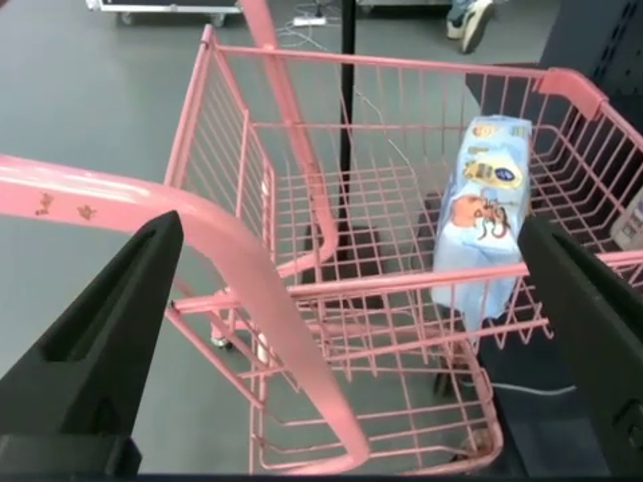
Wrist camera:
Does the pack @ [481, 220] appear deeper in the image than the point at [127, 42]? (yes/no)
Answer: no
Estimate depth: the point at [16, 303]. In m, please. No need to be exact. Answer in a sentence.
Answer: From the viewpoint of this photo, the point at [16, 303] is 1.09 m away.
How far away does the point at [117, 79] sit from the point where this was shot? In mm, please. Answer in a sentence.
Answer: The distance between the lens and the point at [117, 79] is 1860 mm.
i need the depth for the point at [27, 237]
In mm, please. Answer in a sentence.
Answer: In this image, the depth of the point at [27, 237] is roughly 1241 mm.
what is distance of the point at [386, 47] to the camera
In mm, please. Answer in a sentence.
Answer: The point at [386, 47] appears at a camera distance of 2068 mm.
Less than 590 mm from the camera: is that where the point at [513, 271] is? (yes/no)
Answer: yes
